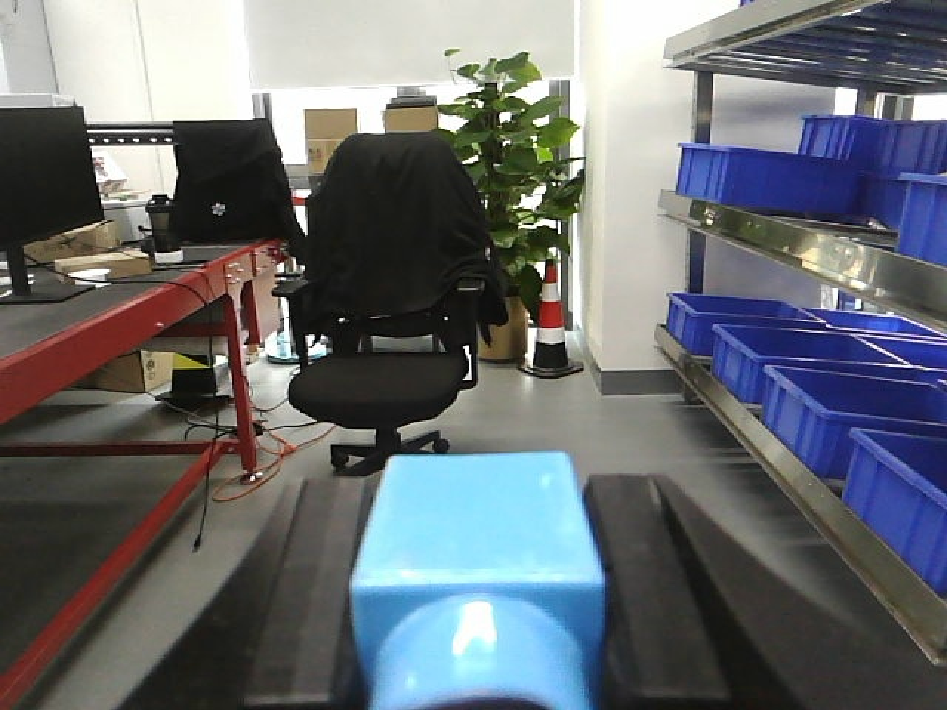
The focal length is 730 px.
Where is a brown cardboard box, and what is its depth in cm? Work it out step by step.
Pixel: (422, 117)
Opposite edges: (383, 120), (437, 118)
Size in pixels = sqrt((437 - 383)^2 + (120 - 118)^2) = 54 px
True size ≈ 23.8 cm
Distance = focal length * true size / size in pixels = 730 * 23.8 / 54 = 321.7 cm
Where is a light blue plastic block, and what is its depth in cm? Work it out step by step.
Pixel: (478, 577)
Opposite edges: (351, 581), (604, 581)
Size in pixels = 604 - 351 = 253 px
True size ≈ 2.8 cm
Distance = focal length * true size / size in pixels = 730 * 2.8 / 253 = 8.1 cm
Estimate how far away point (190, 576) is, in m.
1.928
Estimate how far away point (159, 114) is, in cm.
346.0
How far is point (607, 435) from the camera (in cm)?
265.1
